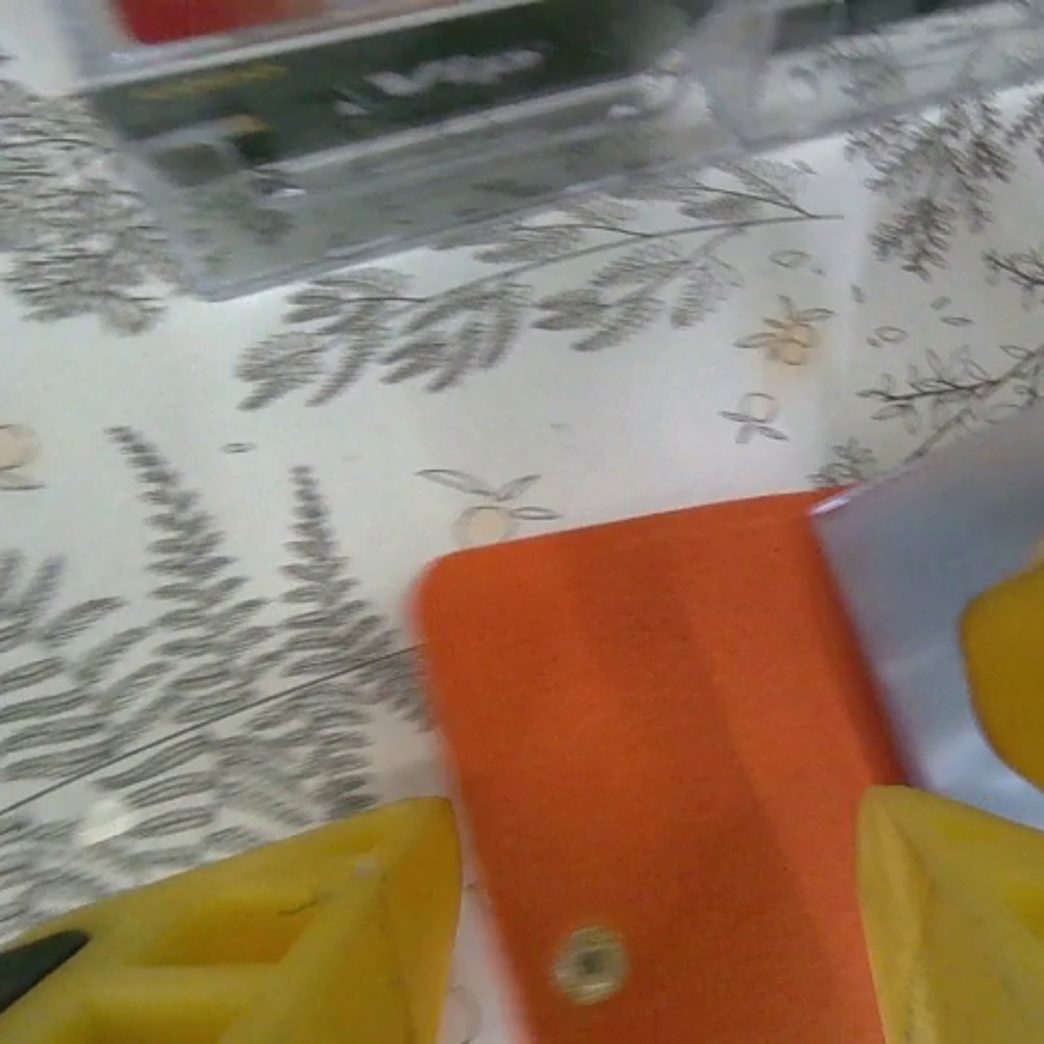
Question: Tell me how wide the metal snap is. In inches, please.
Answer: Close to 0.4 inches.

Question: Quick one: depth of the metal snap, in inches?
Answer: It's roughly 4.8 inches from the lens.

